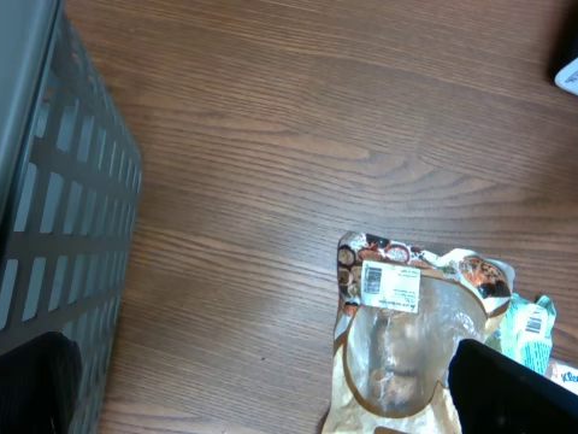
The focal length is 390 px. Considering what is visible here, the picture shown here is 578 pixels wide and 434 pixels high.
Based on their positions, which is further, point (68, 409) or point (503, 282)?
point (503, 282)

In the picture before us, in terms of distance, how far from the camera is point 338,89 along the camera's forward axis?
397 millimetres

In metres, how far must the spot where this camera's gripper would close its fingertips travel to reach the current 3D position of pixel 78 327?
0.17

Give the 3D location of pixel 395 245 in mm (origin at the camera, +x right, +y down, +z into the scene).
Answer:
(97, 26, 365)

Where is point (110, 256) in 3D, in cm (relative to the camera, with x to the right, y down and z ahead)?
(-12.9, 2.8, 27.3)

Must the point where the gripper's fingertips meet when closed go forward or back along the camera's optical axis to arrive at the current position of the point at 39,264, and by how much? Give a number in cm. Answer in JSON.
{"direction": "forward", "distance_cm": 5.7}

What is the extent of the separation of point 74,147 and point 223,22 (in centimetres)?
28.2

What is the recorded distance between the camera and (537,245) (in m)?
0.40

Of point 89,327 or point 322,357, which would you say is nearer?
point 89,327

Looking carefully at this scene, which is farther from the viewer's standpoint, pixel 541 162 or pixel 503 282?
pixel 541 162

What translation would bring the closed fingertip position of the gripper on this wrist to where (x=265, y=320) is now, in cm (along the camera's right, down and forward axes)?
(-1.5, 6.4, 27.6)

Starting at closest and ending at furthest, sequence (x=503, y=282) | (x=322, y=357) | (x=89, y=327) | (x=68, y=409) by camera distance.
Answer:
(x=68, y=409) → (x=89, y=327) → (x=503, y=282) → (x=322, y=357)

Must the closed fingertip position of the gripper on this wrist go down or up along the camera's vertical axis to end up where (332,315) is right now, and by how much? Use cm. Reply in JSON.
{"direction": "down", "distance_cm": 6.0}

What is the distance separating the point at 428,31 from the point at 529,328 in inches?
11.98

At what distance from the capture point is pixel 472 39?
0.41m

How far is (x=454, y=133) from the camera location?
403 mm

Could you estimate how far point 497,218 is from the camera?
0.40 metres

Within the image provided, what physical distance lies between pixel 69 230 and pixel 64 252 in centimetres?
1.1

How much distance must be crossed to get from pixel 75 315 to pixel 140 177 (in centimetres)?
16.3

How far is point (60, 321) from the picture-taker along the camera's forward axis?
0.18 meters

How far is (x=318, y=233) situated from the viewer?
0.38m

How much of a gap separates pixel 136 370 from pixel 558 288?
0.41 m

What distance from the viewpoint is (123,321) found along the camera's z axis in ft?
1.18

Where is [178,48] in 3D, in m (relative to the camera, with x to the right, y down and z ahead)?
(-0.111, -0.169, 0.387)

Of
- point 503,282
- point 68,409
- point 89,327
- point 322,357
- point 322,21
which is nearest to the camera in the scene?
point 68,409

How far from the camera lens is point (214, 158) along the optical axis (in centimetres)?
38.0

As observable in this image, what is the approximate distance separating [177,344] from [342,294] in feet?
0.53
